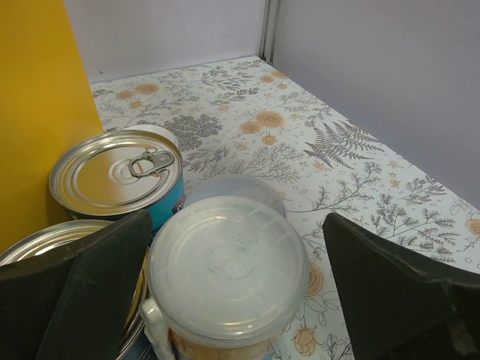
Reading the camera's view from left to right, is the gripper reached before the yellow tube?
1: no
2: yes
1
For the slowest grab of the yellow tube, should the gripper parked at the right or left edge of the picture be used?
1: left
2: right
2
